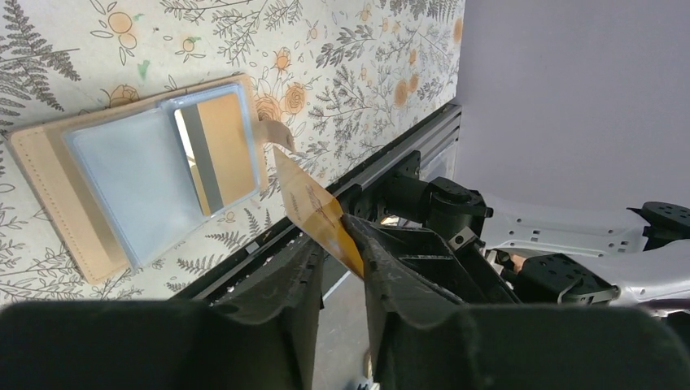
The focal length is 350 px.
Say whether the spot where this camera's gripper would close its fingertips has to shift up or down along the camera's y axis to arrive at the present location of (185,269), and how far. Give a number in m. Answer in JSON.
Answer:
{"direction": "down", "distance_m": 0.039}

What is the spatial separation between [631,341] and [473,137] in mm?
774

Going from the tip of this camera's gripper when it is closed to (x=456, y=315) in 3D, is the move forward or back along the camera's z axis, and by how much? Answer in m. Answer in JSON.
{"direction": "back", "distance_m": 0.109}

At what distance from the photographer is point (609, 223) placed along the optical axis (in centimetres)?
43.1

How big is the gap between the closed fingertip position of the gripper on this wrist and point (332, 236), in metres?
0.010

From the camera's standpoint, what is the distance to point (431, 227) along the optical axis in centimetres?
47.7

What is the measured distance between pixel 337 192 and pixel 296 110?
5.24 inches

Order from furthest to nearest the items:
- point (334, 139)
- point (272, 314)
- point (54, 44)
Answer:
point (334, 139), point (54, 44), point (272, 314)

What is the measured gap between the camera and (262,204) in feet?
1.103

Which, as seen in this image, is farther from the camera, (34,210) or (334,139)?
(334,139)

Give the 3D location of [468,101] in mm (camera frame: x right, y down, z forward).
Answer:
(250, -201, 718)

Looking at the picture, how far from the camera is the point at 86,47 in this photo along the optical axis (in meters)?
0.191

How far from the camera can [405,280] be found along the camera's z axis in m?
0.094

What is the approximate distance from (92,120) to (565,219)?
0.491 m

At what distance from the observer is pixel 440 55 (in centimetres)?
58.1

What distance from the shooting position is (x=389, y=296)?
0.270ft

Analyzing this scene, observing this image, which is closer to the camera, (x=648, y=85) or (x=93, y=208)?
(x=93, y=208)

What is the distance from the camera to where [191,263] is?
0.288 metres

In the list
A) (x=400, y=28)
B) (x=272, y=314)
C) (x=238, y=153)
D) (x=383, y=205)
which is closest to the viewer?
(x=272, y=314)

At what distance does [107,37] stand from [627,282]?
0.441m

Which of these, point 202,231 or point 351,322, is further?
point 351,322

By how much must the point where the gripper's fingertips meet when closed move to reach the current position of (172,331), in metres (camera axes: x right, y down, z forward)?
(-0.015, -0.006, -0.116)

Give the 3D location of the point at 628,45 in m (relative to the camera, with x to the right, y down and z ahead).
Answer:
(0.433, -0.236, 0.531)

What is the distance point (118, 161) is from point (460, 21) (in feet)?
1.996

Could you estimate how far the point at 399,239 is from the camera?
8.54 inches

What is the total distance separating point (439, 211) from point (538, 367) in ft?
1.451

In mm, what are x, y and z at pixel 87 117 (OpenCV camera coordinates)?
(-145, -45, 193)
